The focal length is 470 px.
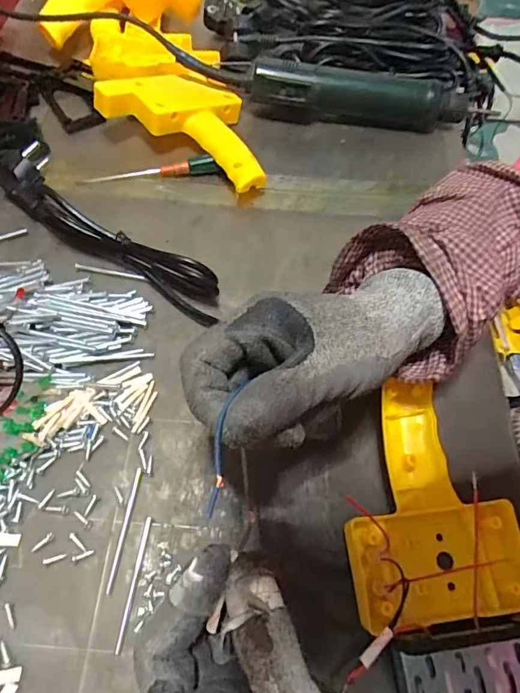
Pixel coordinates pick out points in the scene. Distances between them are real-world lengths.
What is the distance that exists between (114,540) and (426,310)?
0.748 ft

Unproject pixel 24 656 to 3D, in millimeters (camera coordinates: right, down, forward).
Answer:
(-128, 168, 256)

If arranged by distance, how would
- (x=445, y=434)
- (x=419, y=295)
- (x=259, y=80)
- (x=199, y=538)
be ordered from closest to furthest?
(x=419, y=295) < (x=199, y=538) < (x=445, y=434) < (x=259, y=80)

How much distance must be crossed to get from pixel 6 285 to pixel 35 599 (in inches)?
8.65

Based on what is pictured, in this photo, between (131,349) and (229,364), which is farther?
(131,349)

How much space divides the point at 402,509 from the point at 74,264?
30.1cm

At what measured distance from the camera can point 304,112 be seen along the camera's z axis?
0.462 meters

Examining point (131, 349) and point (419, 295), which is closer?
point (419, 295)

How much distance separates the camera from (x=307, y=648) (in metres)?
0.267

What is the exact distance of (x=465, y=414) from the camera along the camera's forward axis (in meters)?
0.345

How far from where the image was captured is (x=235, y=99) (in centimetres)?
45.1

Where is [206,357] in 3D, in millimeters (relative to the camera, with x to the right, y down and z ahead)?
(-24, 5, 211)

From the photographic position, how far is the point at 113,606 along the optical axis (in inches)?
10.68

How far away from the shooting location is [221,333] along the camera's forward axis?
0.212m

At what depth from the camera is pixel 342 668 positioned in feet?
0.855

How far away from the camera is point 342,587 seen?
28.0 cm

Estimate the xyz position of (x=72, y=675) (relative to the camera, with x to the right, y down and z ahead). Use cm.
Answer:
(-10.1, 17.7, 25.5)

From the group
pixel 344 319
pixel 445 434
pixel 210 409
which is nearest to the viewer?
pixel 210 409

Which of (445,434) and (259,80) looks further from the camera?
(259,80)

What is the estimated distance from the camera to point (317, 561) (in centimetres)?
28.6

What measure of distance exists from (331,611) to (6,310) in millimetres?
298

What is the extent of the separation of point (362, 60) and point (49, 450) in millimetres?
468

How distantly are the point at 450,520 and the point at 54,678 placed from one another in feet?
0.792
